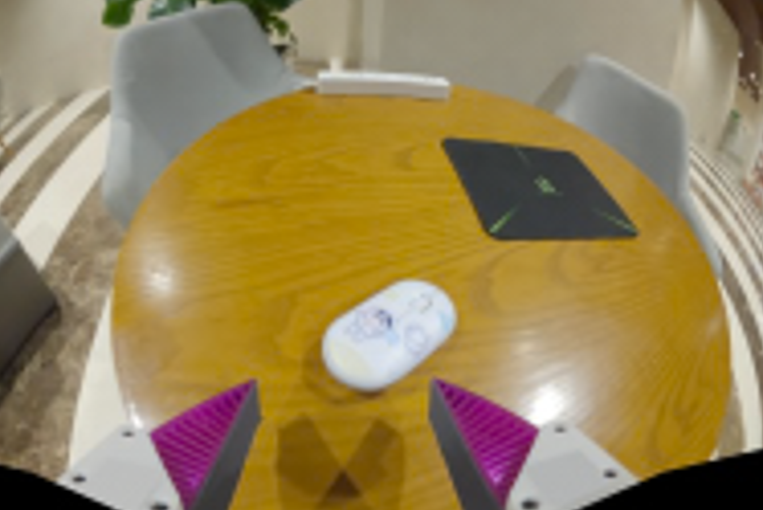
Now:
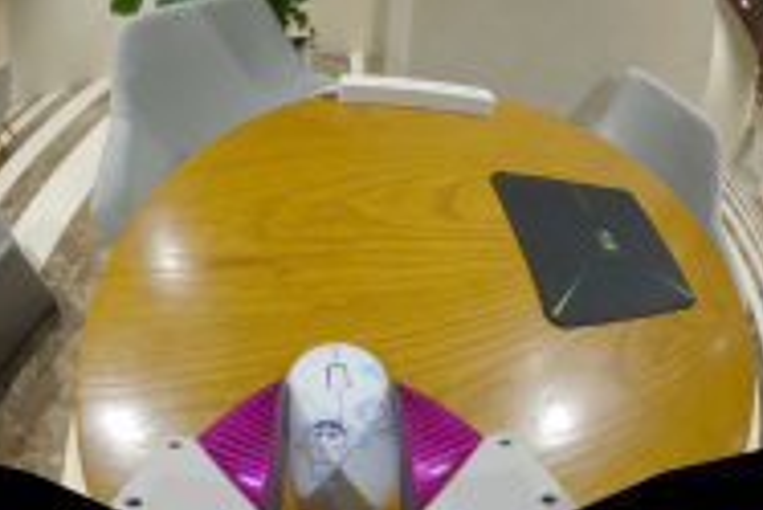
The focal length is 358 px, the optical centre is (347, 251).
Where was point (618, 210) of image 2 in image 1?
[558, 164]
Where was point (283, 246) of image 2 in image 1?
[278, 191]
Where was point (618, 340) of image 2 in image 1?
[553, 252]
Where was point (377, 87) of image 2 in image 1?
[350, 80]
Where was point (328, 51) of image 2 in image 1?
[308, 57]
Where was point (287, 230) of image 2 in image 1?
[281, 181]
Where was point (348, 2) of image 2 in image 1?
[326, 10]
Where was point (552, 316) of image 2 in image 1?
[491, 232]
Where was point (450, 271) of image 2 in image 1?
[406, 203]
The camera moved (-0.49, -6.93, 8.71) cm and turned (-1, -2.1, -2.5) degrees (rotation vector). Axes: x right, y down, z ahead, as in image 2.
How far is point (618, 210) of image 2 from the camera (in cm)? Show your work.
Same point in image 1: (558, 164)
Lens distortion: too large to triangulate
Depth by eye: about 34.9 cm
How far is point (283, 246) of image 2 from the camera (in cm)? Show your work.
Same point in image 1: (278, 191)
Lens distortion: small
With the camera's turn undone = (278, 191) rotated by (1, 2.1, 2.5) degrees = (294, 182)
Shift in y = 182 - 246 = -64 px
Pixels from centre = 182 - 251 = -69 px
Depth = (focal length * move down - pixels from centre * move ahead) / shift = (358 * (-6.93) - (-69) * 8.71) / (-64) = (-2480.94 - (-600.99)) / (-64) = -1879.95 / (-64) = 29.4 cm
